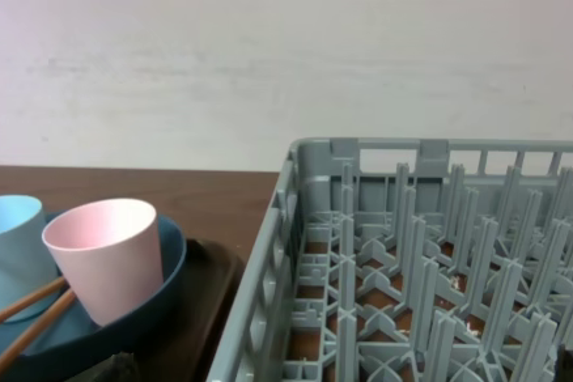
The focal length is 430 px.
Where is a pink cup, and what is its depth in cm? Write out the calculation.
Pixel: (101, 249)
Edges: (67, 279), (156, 227)
Apparent span = √((156 - 67)² + (279 - 227)²) = 103 px
Real span ≈ 6.9 cm
Depth = focal length · real span / apparent span = 430 · 6.9 / 103 = 28.8 cm
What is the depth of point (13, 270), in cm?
31.3
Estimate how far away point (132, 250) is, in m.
0.295
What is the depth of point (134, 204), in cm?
33.3
